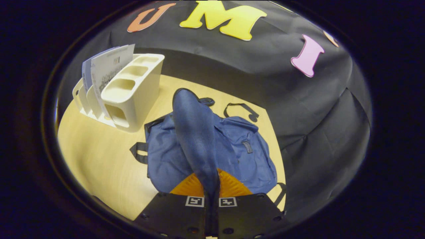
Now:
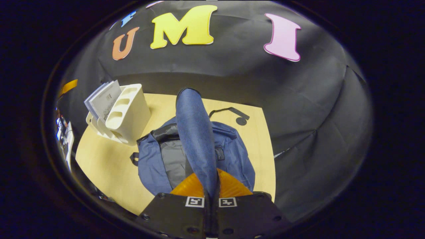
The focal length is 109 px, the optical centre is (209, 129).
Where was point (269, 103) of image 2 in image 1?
[273, 106]
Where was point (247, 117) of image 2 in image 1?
[257, 115]
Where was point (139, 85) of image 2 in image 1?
[161, 56]
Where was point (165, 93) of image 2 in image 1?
[175, 76]
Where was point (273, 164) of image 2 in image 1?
[280, 160]
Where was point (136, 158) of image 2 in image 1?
[140, 151]
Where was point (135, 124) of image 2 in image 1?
[144, 103]
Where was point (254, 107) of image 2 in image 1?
[260, 107]
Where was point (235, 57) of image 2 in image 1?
[264, 60]
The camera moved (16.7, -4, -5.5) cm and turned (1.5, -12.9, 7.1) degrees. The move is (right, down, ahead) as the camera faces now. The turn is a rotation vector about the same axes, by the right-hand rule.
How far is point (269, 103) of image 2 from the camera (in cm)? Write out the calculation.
Same point in image 1: (273, 106)
Lens distortion: too large to triangulate
Depth ≈ 54.5 cm
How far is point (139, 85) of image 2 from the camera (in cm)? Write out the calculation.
Same point in image 1: (161, 56)
Lens distortion: too large to triangulate
Depth ≈ 36.7 cm
